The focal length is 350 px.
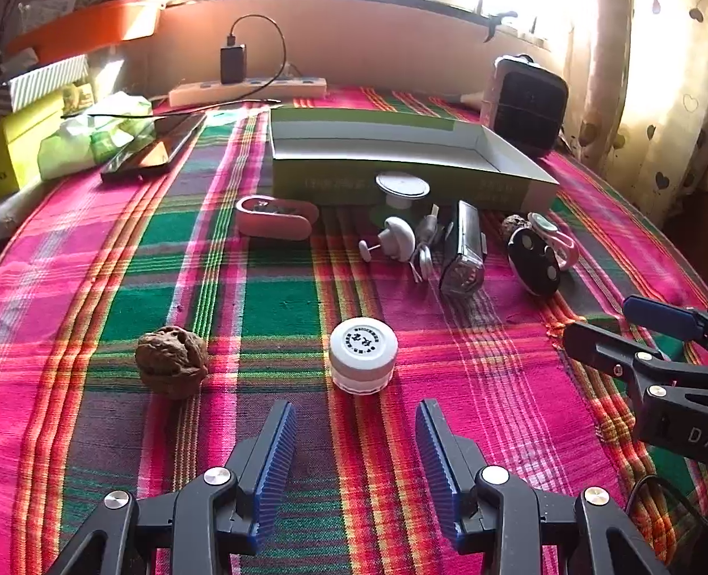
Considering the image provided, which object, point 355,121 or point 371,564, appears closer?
point 371,564

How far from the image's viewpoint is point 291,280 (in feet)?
0.599

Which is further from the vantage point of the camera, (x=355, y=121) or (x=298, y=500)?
(x=355, y=121)

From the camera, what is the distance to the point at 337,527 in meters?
0.097

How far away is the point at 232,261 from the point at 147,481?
4.93 inches

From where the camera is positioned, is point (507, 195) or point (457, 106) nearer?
point (507, 195)

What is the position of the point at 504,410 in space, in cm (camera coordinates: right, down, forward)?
(6.6, 5.3, 13.7)

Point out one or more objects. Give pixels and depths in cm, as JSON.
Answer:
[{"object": "green box", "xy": [337, 177], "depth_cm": 22.2}, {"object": "white jar", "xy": [363, 354], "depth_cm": 12.9}]

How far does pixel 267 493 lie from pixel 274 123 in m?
0.331

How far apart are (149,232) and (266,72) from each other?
1.807 feet

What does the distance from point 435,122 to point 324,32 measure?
1.327 feet

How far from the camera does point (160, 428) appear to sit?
0.114 meters

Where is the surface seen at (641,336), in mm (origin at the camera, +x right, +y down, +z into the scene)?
(206, 29, 186)

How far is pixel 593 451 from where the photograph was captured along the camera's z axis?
0.400 ft

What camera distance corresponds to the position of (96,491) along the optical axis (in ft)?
0.289

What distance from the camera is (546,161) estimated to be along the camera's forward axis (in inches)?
17.43

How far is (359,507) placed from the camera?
0.337ft

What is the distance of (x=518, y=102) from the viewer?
37.8 centimetres
